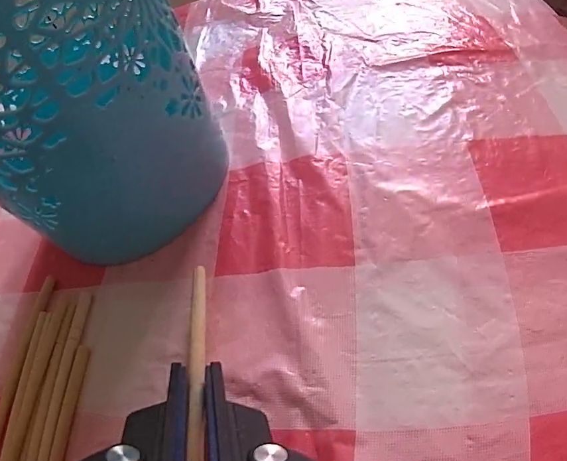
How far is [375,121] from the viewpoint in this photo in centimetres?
18.3

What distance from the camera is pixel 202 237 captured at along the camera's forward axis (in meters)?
0.17

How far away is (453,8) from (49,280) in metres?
0.29

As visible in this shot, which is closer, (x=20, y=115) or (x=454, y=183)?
(x=20, y=115)

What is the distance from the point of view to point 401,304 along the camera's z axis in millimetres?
130

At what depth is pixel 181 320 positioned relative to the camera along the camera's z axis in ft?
0.48

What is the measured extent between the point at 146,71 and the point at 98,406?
0.12 meters

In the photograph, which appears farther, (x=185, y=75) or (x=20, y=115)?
(x=185, y=75)

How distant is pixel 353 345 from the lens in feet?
0.41

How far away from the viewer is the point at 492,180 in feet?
0.49

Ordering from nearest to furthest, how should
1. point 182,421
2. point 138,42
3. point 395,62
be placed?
point 182,421, point 138,42, point 395,62

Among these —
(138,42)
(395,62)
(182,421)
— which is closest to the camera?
(182,421)

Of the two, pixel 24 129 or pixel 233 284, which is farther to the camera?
pixel 233 284

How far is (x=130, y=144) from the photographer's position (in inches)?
5.17

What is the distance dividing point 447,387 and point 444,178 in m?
0.08

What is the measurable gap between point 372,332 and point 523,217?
75mm

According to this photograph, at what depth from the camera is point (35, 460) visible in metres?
0.12

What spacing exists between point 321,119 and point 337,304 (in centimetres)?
9.6

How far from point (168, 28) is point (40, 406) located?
0.16m

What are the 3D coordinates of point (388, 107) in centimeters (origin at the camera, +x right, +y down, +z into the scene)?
(5.2, -5.9, 18.7)

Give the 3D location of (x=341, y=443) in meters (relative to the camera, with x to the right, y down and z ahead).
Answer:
(0.020, 0.061, 0.107)

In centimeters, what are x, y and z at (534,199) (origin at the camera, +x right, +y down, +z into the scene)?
(10.0, -1.5, 13.9)

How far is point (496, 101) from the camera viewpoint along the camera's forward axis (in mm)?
174
